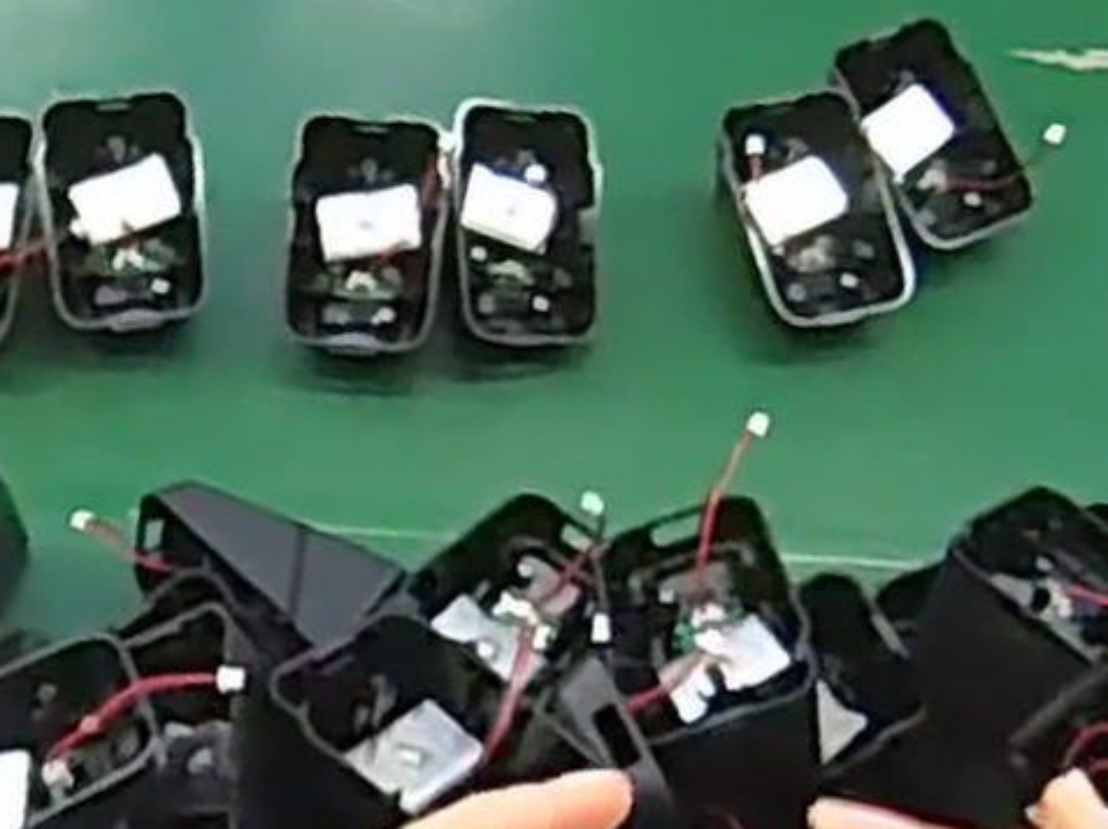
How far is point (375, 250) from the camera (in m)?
0.498
